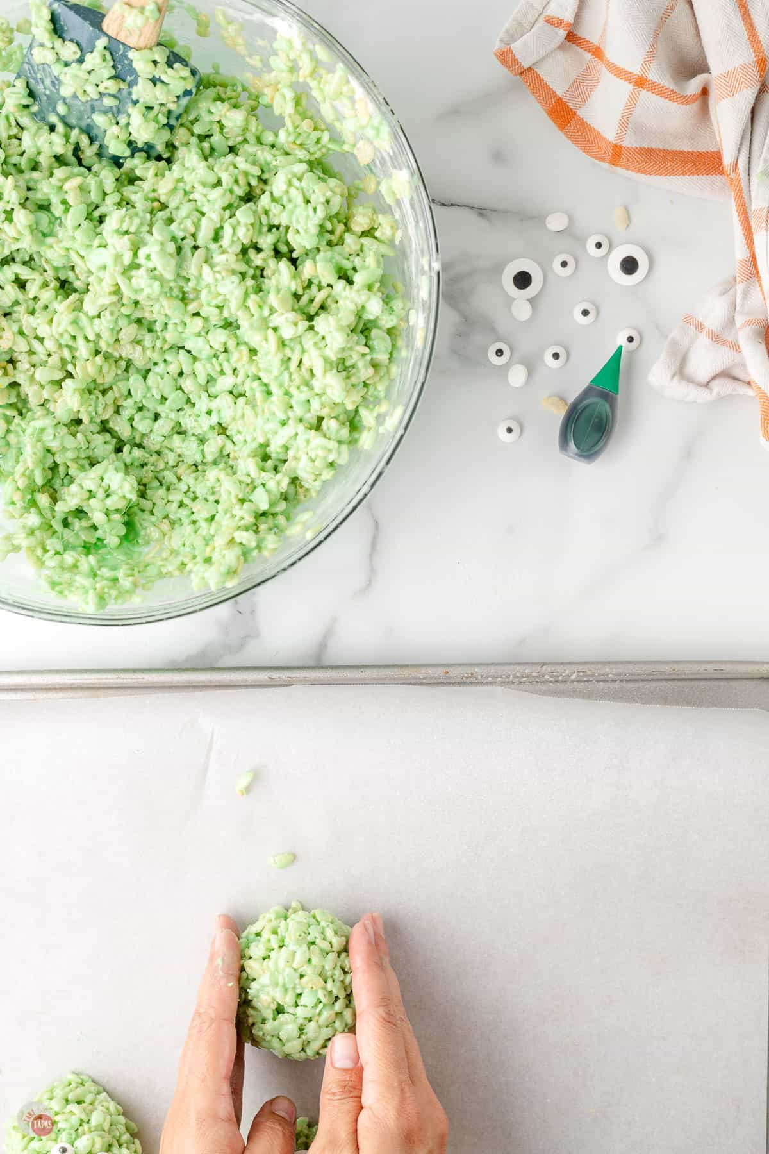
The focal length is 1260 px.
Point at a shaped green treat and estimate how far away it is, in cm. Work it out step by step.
Pixel: (295, 982)
Endpoints: (293, 1057), (298, 901)
Size in the image = sqrt((298 - 293)**2 + (1057 - 901)**2) = 156 px
Real size ~ 7.2 cm
Distance from the camera = focal length * real size / size in the image = 1260 * 7.2 / 156 = 58.2 cm
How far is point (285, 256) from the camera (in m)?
0.554
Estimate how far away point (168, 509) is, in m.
0.569
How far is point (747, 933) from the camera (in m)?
0.629
